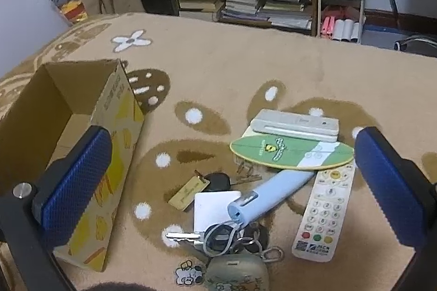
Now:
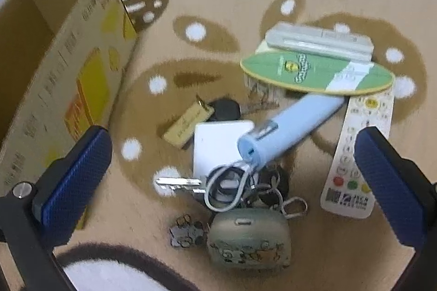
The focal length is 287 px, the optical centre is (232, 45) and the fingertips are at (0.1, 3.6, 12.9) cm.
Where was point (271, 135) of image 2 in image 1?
[253, 202]
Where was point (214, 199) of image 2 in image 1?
[210, 248]
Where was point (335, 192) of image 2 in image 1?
[303, 243]
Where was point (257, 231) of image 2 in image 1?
[242, 269]
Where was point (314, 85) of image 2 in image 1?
[288, 163]
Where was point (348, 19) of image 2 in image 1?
[322, 103]
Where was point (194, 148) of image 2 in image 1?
[194, 211]
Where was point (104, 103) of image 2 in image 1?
[120, 175]
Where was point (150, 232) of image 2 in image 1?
[159, 274]
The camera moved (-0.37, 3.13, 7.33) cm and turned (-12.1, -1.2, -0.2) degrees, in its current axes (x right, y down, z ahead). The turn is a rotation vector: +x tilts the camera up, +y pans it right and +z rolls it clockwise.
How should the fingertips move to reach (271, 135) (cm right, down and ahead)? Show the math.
Match in image 1: (253, 202)
Lens distortion: large, but it has little effect on this depth
With the camera's turn undone = (253, 202) rotated by (12.1, 1.2, 0.2) degrees = (257, 131)
Parallax in x = 257 - 271 = -14 px
Pixels from centre = 257 - 232 = 25 px
Depth = (focal length * move right - pixels from centre * move ahead) / parallax = (287 * (-0.37) - 25 * 7.33) / (-14) = (-106.19 - 183.25) / (-14) = -289.44 / (-14) = 20.7 cm
Right of the camera ≈ 2.9 cm
Down from the camera ≈ 6.7 cm
Offset = (right, down, depth) - fingertips = (2.9, 6.7, 20.7) - (0.1, 3.6, 12.9) = (2.8, 3.1, 7.8) cm
Between the fingers? no
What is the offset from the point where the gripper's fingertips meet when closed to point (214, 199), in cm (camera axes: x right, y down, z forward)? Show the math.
Match in image 1: (210, 248)
Lens distortion: too large to triangulate
Depth ≈ 18.1 cm
Right of the camera ≈ -1.3 cm
Down from the camera ≈ 10.8 cm
Offset = (right, down, depth) - fingertips = (-1.3, 10.8, 18.1) - (0.1, 3.6, 12.9) = (-1.4, 7.2, 5.2) cm
Between the fingers? no
